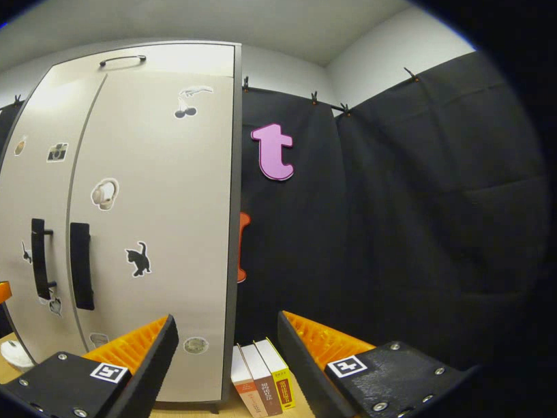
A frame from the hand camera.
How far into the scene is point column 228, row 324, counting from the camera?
Approx. 0.310 meters
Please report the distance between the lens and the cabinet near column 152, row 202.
Approx. 0.268 meters
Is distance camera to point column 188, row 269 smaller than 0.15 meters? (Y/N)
N
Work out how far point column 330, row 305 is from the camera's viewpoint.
Approx. 0.886 meters
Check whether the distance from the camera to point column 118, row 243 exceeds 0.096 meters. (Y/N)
Y
